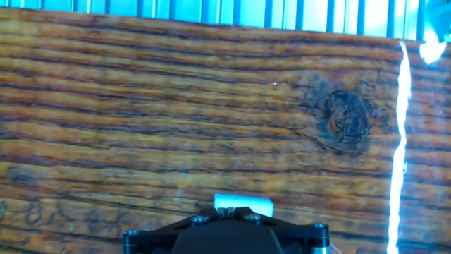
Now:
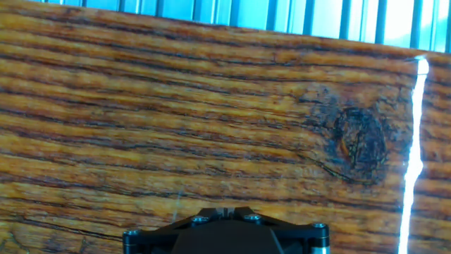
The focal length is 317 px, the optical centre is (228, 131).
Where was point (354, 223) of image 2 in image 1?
[344, 188]
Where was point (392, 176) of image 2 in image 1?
[374, 147]
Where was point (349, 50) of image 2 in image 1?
[335, 41]
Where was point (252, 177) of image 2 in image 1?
[257, 153]
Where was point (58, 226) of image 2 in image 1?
[96, 201]
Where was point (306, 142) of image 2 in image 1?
[301, 122]
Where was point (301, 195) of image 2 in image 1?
[298, 166]
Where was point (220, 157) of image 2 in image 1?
[230, 137]
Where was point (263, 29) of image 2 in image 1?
[261, 26]
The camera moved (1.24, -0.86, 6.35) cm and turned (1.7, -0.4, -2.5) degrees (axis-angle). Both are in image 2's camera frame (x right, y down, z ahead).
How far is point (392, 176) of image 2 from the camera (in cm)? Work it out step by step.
In image 1: (374, 147)
Lens distortion: small
With the camera's turn undone = (374, 147) rotated by (-1.7, 0.4, 2.5) degrees = (376, 163)
Parallax in x = 376 - 392 = -16 px
Pixels from centre = 376 - 228 = 148 px
Depth = (focal length * move right - pixels from centre * move ahead) / parallax = (317 * 1.24 - 148 * 6.35) / (-16) = (393.08 - 939.8) / (-16) = -546.72 / (-16) = 34.2 cm
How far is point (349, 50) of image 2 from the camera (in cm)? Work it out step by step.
In image 1: (335, 41)
Lens distortion: small
With the camera's turn undone = (335, 41) rotated by (-1.7, 0.4, 2.5) degrees = (340, 56)
Parallax in x = 340 - 349 = -9 px, too small to triangulate
Estimated depth ~ 34.7 cm
